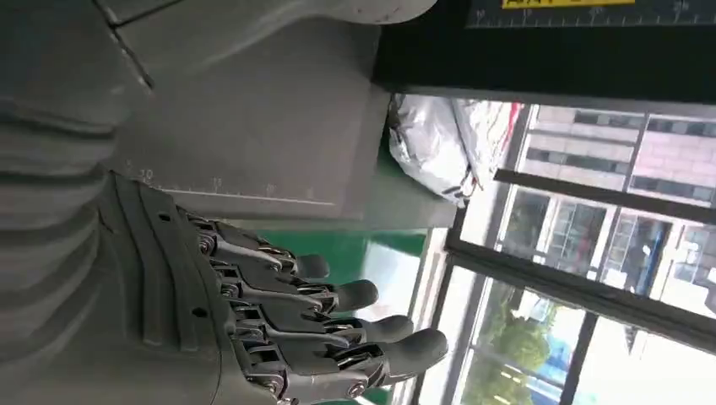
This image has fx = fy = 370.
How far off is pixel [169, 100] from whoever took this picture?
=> ~220 mm
